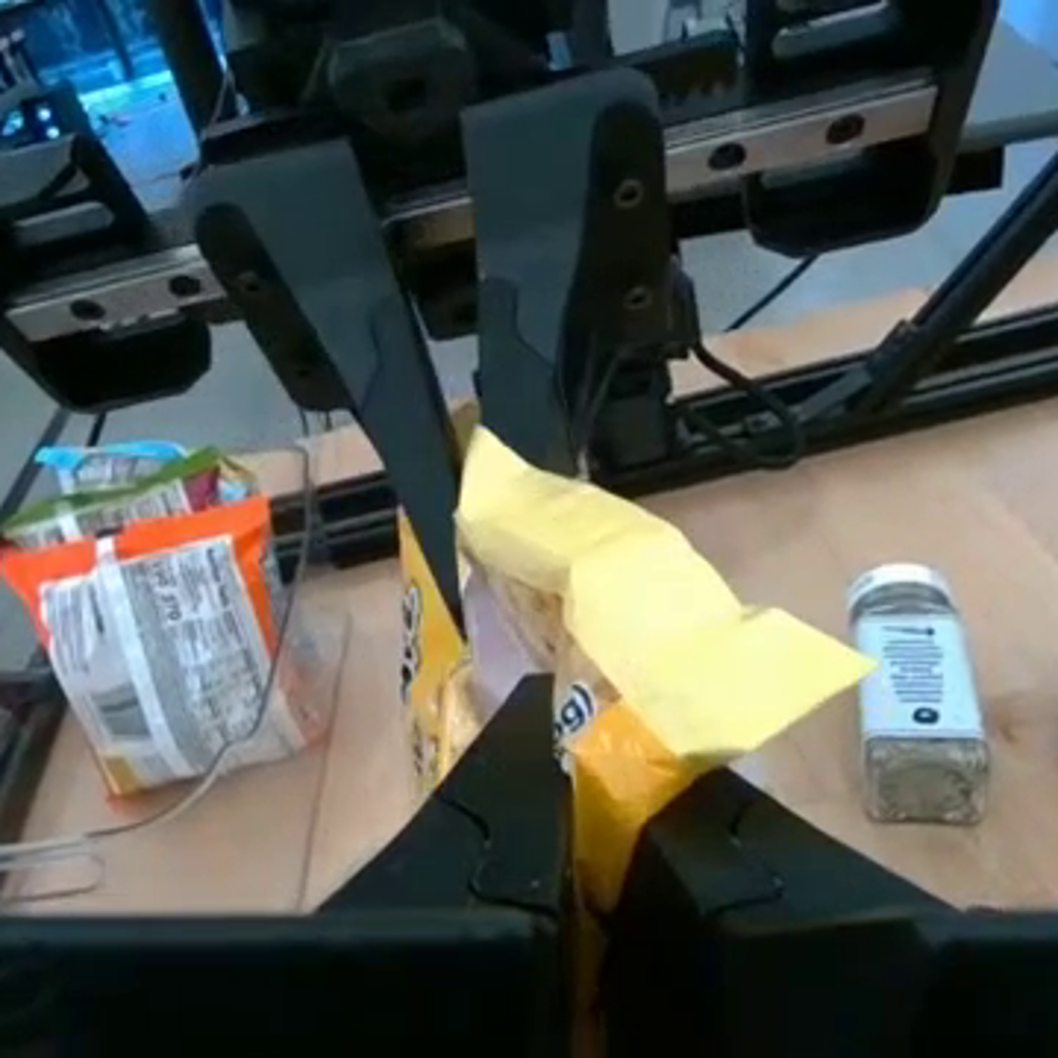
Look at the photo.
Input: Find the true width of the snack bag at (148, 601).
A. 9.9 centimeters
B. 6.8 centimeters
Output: A
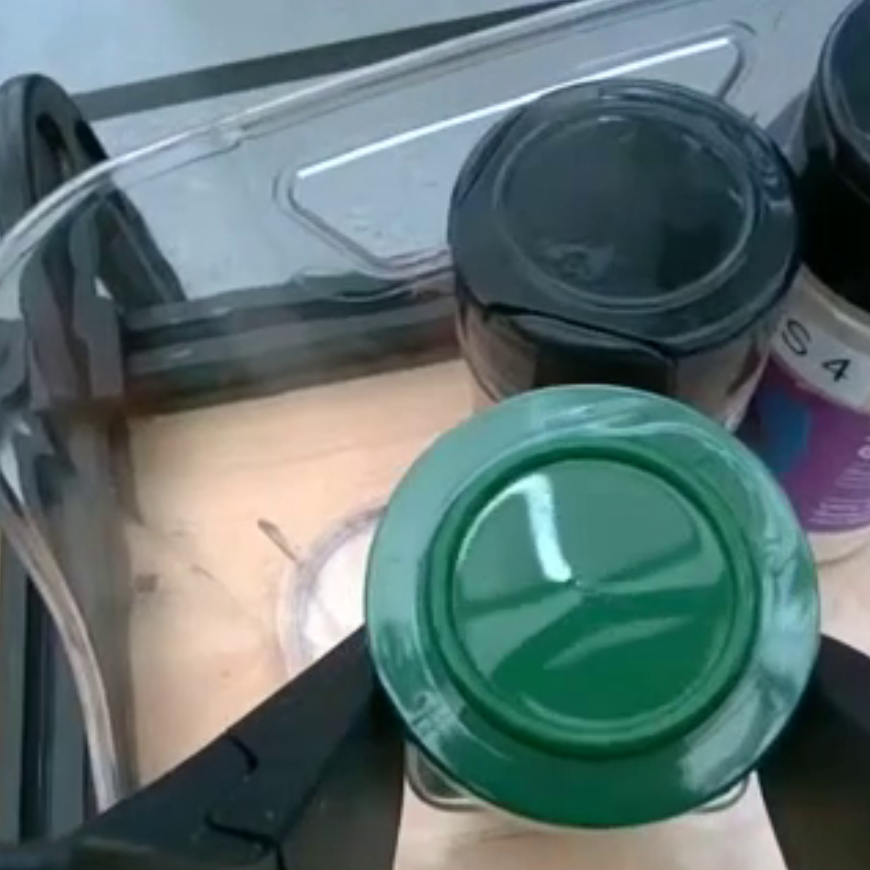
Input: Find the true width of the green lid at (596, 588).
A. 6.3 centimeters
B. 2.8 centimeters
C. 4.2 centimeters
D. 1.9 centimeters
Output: C
